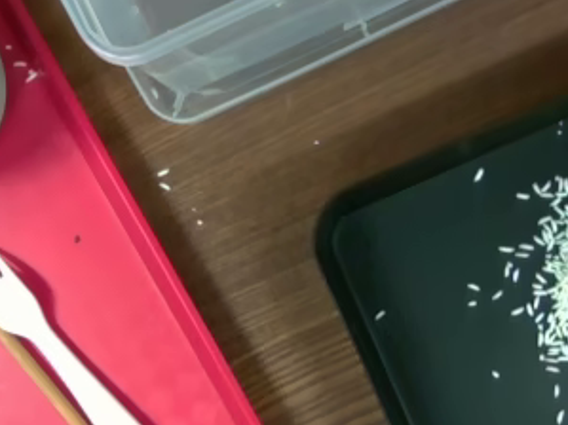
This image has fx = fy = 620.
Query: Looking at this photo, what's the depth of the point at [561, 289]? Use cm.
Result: approximately 30.5 centimetres
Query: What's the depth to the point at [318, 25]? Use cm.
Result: approximately 29.3 centimetres
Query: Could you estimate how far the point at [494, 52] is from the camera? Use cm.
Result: approximately 31.7 centimetres
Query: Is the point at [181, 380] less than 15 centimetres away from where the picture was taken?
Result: no
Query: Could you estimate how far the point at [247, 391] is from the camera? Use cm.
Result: approximately 31.5 centimetres
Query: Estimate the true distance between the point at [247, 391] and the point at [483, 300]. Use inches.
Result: approximately 5.0 inches
